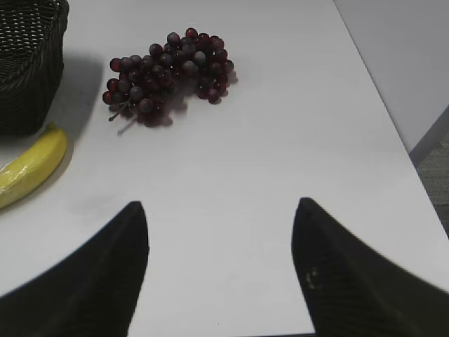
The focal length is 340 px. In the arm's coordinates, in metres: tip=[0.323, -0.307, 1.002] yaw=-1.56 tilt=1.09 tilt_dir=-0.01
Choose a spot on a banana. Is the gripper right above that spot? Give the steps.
Banana: at (28, 169)
Spot straight below the gripper: below the image
Error right in the image: about -0.188 m
Error up in the image: about 0.157 m
Image right, in the arm's axes = (cos(yaw), sin(yaw)) = (cos(-1.56), sin(-1.56)) = (0.011, -1.000)
Image up, in the arm's axes = (-sin(yaw), cos(yaw)) = (1.000, 0.011)
Move = error right * image right + error up * image up = -0.188 * (0.011, -1.000) + 0.157 * (1.000, 0.011) = (0.155, 0.190) m
Target = tip + move = (0.323, -0.307) + (0.155, 0.190) = (0.478, -0.117) m
Length of the move = sqrt(0.155^2 + 0.190^2) = 0.245 m
Lined up (within 0.02 m)? 0.245 >= 0.02, so no
